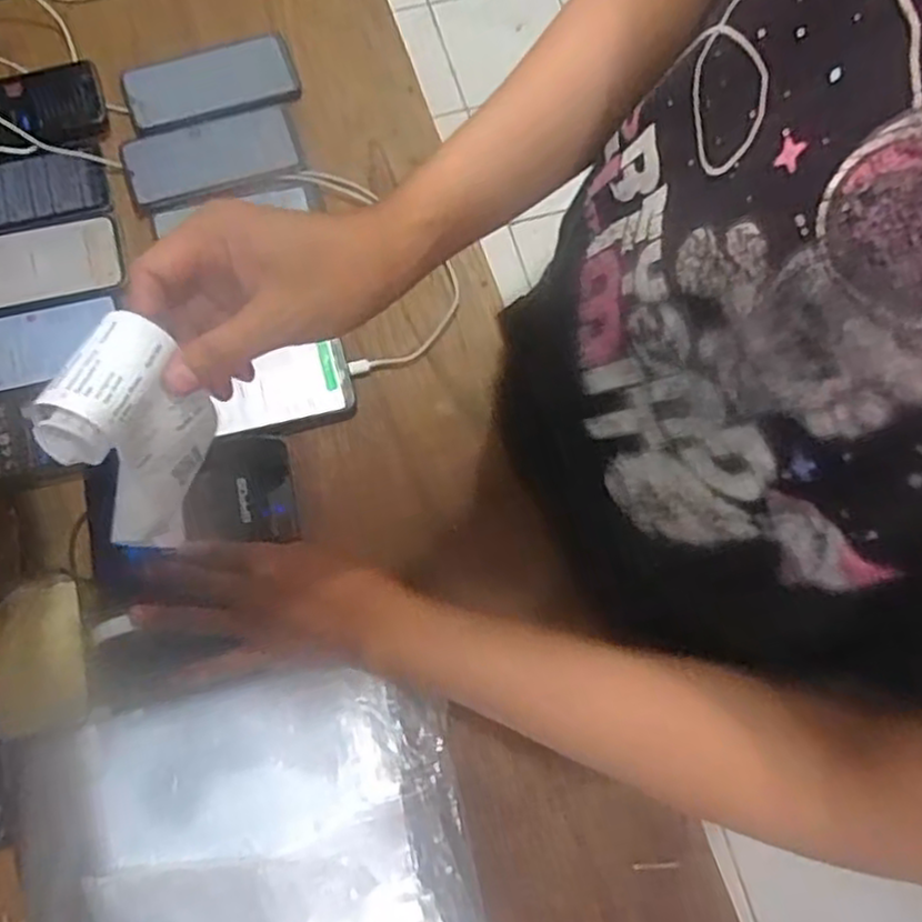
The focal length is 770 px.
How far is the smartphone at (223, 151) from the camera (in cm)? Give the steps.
Opposite edges: (127, 178), (296, 136)
Physical size parallel to the image plane ~ 16.9 cm
Size in the image = sqrt((296 - 127)**2 + (178 - 136)**2) = 174 px
Depth = focal length * physical size / size in the image = 770 * 16.9 / 174 = 74.8 cm
